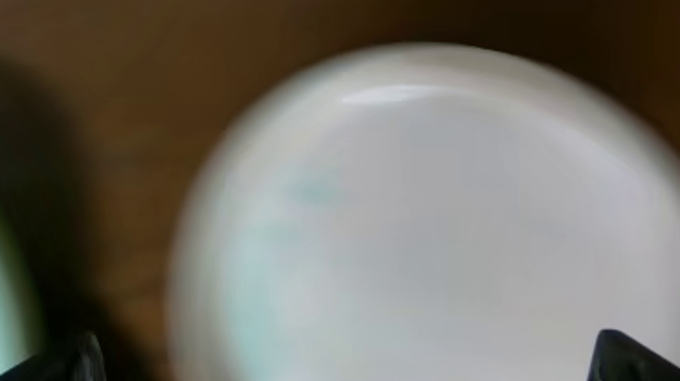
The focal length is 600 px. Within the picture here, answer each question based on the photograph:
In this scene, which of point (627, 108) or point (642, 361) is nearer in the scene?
point (642, 361)

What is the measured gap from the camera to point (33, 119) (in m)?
0.285

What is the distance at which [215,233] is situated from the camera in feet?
0.809

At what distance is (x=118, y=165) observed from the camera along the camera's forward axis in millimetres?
267

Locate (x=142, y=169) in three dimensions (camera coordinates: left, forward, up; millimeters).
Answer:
(87, 262, 9)

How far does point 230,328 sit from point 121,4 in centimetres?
15.6

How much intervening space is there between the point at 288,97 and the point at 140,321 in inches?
4.55

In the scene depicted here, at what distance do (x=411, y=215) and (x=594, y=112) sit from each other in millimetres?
73

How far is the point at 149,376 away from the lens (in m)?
0.255

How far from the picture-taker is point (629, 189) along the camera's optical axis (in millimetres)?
198

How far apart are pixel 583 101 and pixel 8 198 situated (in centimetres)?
26.1

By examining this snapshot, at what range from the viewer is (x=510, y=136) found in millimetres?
212

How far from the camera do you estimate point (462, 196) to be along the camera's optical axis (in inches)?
8.53

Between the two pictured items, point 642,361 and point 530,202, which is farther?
point 530,202

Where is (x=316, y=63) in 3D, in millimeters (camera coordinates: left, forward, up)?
(10, 239, 52)

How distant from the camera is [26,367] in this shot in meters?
0.079

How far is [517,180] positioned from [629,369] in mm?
129

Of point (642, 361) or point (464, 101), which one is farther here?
point (464, 101)

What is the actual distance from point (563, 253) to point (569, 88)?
57mm

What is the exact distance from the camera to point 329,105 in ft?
0.770

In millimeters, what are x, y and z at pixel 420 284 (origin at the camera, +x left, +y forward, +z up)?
(-29, 219, -34)
